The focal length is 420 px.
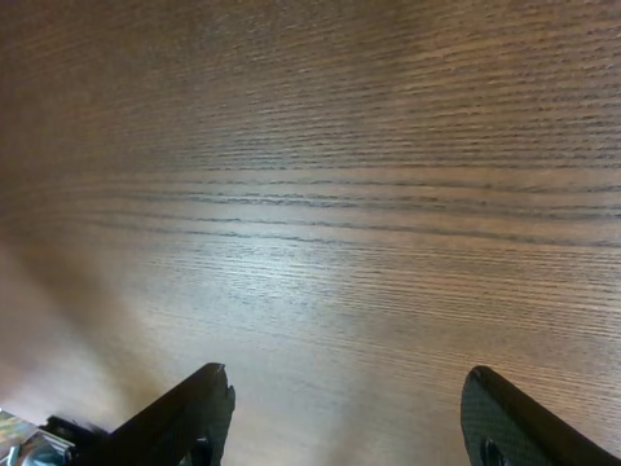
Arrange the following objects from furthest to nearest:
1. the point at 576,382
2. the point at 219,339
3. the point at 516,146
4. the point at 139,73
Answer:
the point at 219,339 > the point at 139,73 > the point at 576,382 > the point at 516,146

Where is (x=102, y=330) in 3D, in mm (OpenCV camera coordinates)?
(-179, 85, 379)

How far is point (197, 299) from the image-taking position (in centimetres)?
27.4

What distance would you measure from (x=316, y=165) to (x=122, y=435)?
127 mm

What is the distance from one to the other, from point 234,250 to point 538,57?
167mm

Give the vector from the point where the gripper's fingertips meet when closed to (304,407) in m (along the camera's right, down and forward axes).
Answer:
(-0.011, 0.081, 0.186)

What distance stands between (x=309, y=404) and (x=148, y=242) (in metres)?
0.146

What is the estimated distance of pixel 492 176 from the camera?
0.139 m

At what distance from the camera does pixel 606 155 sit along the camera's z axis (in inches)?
4.65

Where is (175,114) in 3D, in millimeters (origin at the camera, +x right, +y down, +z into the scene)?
(-62, -55, 199)

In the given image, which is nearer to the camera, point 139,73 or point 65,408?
point 139,73

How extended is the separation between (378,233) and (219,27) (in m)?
0.102

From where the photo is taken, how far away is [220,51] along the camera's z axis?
16.9 cm

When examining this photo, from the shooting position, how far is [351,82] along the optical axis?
0.148m

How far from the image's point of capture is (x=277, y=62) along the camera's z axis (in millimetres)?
158

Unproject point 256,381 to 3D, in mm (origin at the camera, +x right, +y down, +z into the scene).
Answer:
(-36, 102, 293)

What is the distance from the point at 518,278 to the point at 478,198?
0.036m

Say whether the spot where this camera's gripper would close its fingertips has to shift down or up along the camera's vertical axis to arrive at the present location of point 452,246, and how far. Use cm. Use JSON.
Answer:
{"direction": "up", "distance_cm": 2.9}

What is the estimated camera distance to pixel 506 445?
70 millimetres

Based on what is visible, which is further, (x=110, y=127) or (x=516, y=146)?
(x=110, y=127)

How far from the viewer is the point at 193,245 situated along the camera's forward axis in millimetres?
245

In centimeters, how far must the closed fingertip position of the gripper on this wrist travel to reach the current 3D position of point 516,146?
9.3

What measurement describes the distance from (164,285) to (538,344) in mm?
224

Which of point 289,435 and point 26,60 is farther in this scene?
point 289,435

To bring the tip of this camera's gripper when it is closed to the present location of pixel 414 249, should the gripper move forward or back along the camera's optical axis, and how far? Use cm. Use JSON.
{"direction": "forward", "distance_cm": 7.6}

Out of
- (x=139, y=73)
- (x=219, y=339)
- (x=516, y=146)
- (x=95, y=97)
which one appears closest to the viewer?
(x=516, y=146)

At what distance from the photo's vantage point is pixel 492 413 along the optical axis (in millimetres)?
75
